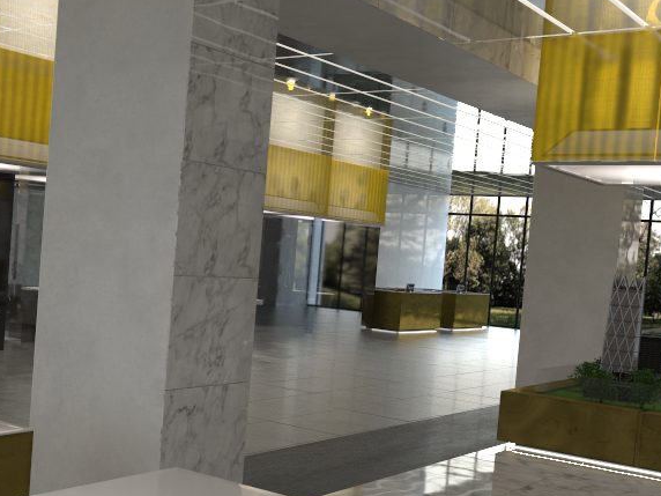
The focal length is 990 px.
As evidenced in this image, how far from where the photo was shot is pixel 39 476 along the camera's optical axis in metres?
9.13

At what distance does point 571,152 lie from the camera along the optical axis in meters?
15.1

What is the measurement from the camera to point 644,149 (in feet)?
48.2

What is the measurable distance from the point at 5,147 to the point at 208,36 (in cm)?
921

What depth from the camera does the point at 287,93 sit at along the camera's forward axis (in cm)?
2091

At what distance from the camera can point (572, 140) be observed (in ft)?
49.6

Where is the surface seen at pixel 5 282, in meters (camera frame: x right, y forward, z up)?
(-7.01, 20.84, -0.74)

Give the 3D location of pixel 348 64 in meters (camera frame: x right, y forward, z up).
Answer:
(0.25, 17.62, 3.11)

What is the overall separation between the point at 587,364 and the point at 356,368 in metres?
8.39

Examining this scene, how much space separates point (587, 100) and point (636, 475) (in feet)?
16.7

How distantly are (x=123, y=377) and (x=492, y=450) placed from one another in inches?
315

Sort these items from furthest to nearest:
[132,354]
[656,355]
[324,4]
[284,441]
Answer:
[656,355] → [284,441] → [324,4] → [132,354]

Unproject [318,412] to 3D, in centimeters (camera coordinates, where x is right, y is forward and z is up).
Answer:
(-23, 1709, -276)

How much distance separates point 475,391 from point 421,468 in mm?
9270

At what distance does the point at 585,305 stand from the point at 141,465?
13.8 m

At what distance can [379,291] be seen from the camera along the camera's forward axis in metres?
38.9

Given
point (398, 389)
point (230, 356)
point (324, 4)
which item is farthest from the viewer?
point (398, 389)

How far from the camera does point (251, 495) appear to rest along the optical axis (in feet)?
19.7

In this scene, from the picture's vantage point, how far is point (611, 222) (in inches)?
817

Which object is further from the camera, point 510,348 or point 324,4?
point 510,348

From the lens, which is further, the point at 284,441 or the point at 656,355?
the point at 656,355

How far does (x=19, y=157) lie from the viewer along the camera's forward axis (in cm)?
1704

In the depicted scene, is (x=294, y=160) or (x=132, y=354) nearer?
(x=132, y=354)
